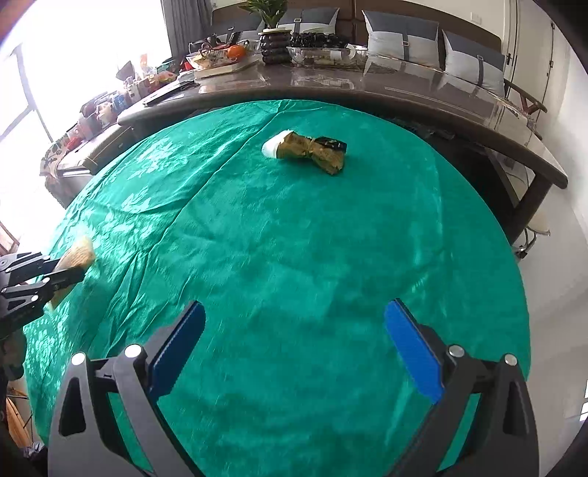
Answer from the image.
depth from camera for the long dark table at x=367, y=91 33.0 centimetres
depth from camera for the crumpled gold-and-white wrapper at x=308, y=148 22.8 centimetres
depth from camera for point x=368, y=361 12.5 centimetres
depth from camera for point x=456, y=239 17.3 centimetres
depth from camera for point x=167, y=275 17.1 centimetres
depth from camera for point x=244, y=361 13.0 centimetres
